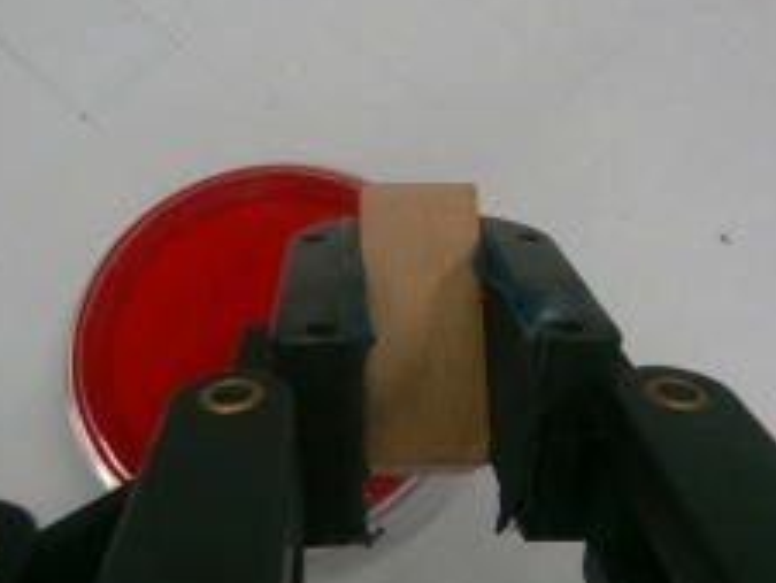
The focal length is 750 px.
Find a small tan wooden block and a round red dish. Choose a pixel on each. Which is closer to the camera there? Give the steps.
Small tan wooden block: at (419, 219), depth ≈ 10.7 cm
Round red dish: at (184, 284), depth ≈ 15.3 cm
Comparison: 10.7 < 15.3
Answer: small tan wooden block
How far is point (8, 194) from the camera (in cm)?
17.6
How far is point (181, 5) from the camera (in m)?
0.194
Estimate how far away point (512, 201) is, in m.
0.171
